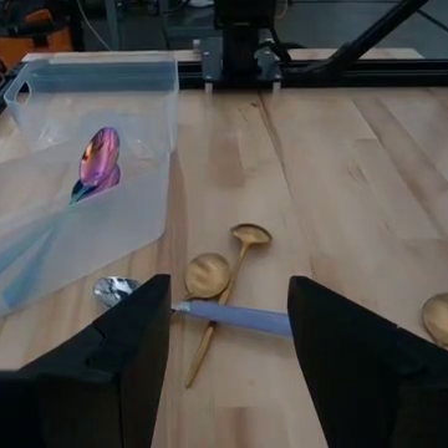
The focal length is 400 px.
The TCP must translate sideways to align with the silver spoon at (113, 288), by 3.1 inches left.
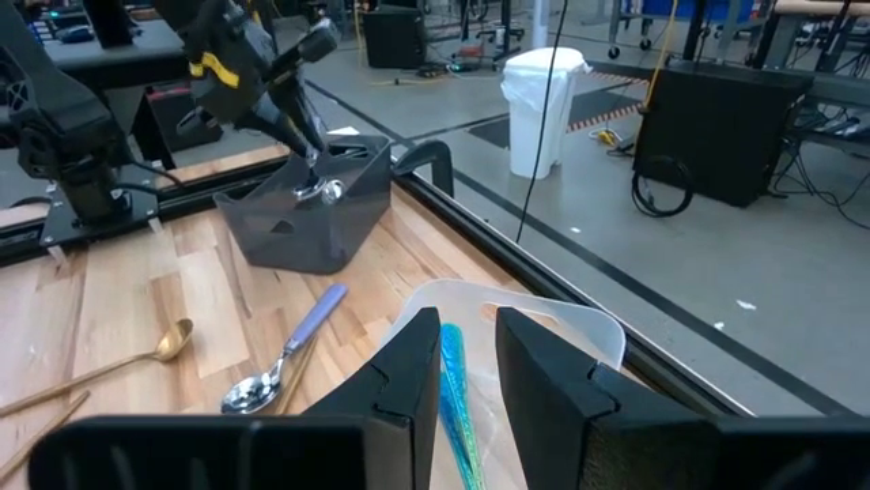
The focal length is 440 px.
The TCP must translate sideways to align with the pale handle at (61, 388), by 12.4 inches left.
